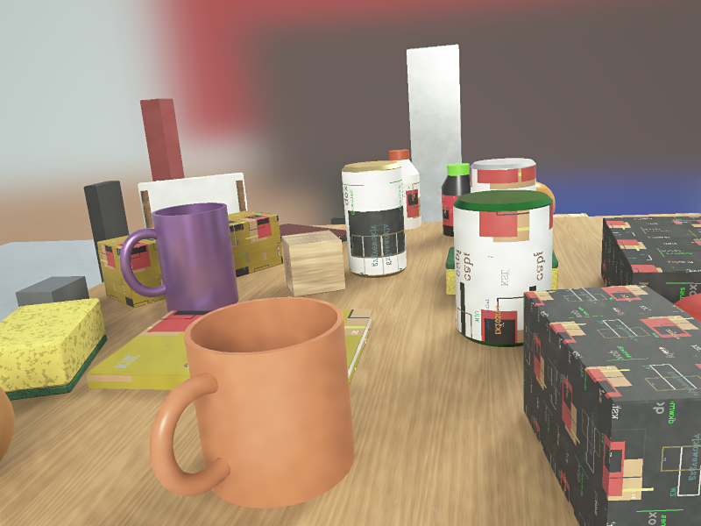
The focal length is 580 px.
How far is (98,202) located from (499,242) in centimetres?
202.5

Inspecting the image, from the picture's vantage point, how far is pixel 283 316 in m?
0.341

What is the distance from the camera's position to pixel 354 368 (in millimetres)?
425

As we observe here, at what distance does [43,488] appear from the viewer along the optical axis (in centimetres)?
31.3

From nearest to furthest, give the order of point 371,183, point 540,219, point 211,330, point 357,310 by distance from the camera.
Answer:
point 211,330 → point 540,219 → point 357,310 → point 371,183

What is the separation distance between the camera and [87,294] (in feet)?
1.914

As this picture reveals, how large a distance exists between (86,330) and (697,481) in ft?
1.391

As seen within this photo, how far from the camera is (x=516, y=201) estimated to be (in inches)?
16.59

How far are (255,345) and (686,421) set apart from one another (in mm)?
222

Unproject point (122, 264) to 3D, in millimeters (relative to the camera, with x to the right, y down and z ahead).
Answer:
(-215, 1, 550)

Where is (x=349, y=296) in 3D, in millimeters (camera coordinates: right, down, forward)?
(-1, 34, 589)

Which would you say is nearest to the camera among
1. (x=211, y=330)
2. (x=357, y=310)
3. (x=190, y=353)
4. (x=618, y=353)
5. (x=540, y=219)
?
(x=618, y=353)

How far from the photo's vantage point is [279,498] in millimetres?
282

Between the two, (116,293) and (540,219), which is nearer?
(540,219)

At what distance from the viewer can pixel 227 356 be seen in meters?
0.265

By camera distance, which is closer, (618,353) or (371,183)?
(618,353)

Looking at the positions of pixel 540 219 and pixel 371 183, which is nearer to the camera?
pixel 540 219

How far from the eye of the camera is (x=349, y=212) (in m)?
0.638

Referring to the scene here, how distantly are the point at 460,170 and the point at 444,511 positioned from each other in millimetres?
582

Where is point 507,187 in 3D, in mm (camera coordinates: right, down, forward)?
(174, -84, 648)

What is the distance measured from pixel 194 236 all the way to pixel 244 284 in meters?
0.124

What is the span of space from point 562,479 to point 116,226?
2225 millimetres

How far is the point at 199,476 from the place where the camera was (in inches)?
10.62
